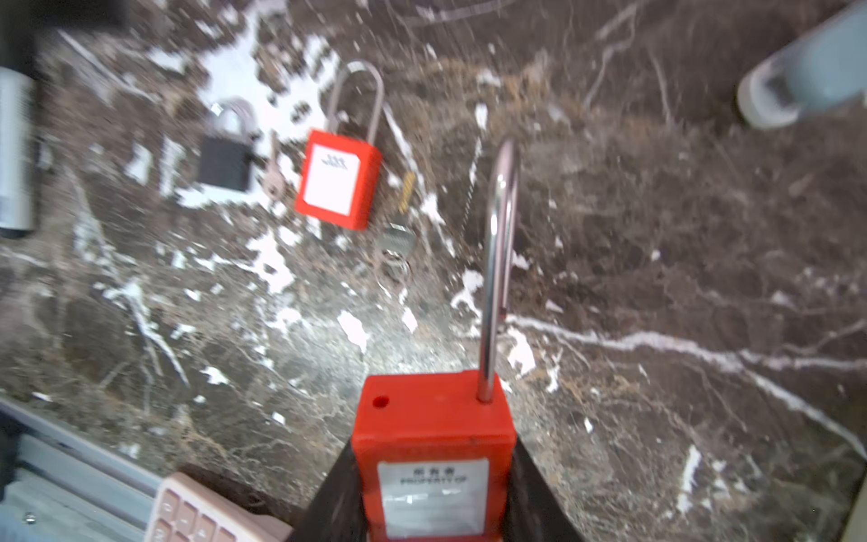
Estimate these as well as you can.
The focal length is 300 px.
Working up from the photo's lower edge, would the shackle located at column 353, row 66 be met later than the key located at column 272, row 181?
yes
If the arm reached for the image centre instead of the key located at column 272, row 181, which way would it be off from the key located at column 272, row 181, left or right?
right
